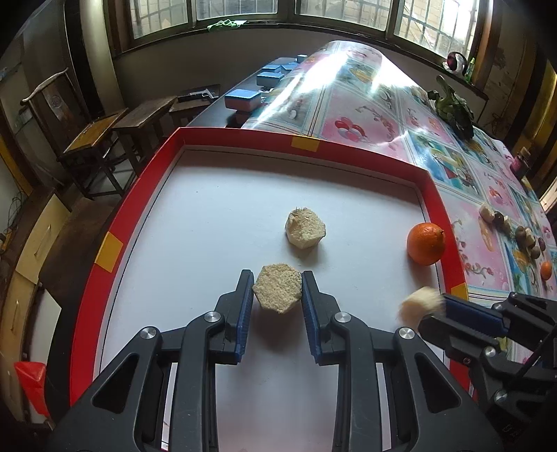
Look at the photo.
dist the point at (410, 249) to the patterned tabletop near (365, 115) (millimetres)? Return JSON.
Answer: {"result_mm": 223}
Relative to the camera, is the red-rimmed tray near (114, 240) nearer than the point at (344, 359)? Return JSON.
Answer: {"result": false}
What's the depth to the orange near (426, 243) (millimetres)? Return JSON.
Answer: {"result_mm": 132}
am i right that the point at (367, 271) is further from camera than the patterned tabletop near (365, 115)
Return JSON.
Answer: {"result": false}
